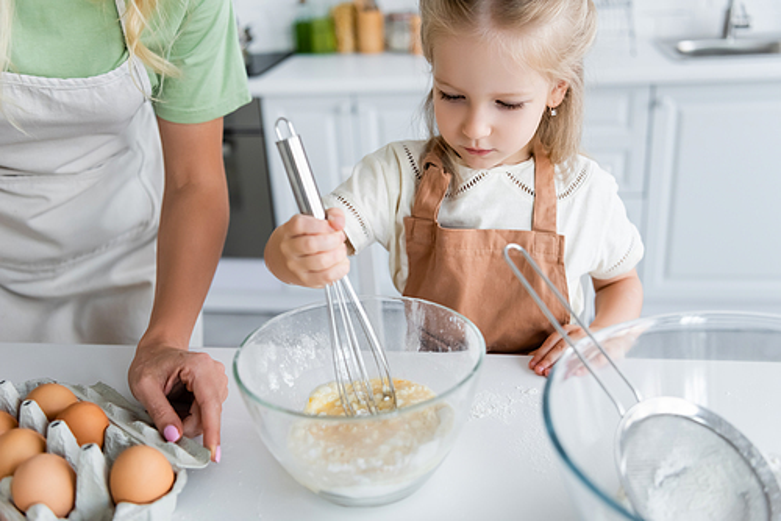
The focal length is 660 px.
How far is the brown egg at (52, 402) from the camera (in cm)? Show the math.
Edge pixels: (38, 385), (64, 409)
Real size: about 3.3 cm
Size in pixels = sqrt((64 - 38)^2 + (409 - 385)^2) = 35 px
Distance = focal length * real size / size in pixels = 660 * 3.3 / 35 = 62.2 cm
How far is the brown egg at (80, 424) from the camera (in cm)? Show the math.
Edge pixels: (68, 406), (102, 447)
Real size: about 4.7 cm
Size in pixels = sqrt((102 - 68)^2 + (447 - 406)^2) = 53 px
Distance = focal length * real size / size in pixels = 660 * 4.7 / 53 = 58.5 cm
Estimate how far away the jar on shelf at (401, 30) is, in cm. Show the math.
Edge pixels: (401, 12), (401, 52)
Real size: about 14.3 cm
Size in pixels = 52 - 12 = 40 px
Distance = focal length * real size / size in pixels = 660 * 14.3 / 40 = 235.9 cm
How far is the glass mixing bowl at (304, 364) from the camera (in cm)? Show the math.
Edge pixels: (232, 369), (480, 369)
Real size: about 20.4 cm
Size in pixels = 480 - 232 = 248 px
Distance = focal length * real size / size in pixels = 660 * 20.4 / 248 = 54.3 cm
